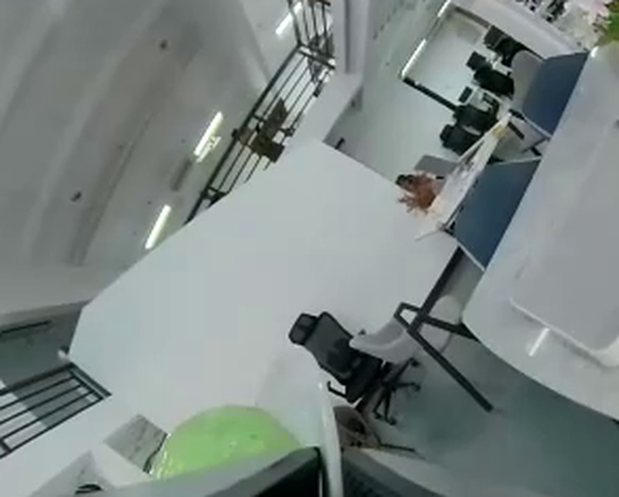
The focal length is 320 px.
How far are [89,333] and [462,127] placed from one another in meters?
6.95

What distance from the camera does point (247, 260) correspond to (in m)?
3.49

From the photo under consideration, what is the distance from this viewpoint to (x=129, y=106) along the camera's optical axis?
5.33 meters

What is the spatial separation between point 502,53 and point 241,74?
563.9 cm

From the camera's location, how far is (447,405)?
6.044ft

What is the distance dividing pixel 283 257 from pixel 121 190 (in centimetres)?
464.8

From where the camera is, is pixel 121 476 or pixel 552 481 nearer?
pixel 552 481

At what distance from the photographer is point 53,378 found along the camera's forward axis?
3651mm

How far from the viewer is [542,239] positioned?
1.778 feet

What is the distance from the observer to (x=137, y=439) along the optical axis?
3434 mm

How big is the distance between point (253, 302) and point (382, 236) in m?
1.54

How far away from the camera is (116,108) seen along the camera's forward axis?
5124 millimetres

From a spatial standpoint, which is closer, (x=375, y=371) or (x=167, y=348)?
(x=375, y=371)

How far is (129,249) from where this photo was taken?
7.11 m

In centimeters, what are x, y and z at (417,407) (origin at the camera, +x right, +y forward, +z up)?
(83.6, 218.9, -121.8)

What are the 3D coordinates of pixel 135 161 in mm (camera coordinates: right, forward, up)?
(-3464, 6094, 1811)

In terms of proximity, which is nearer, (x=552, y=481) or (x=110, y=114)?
(x=552, y=481)

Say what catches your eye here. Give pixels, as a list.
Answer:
- vegetable (217, 443)
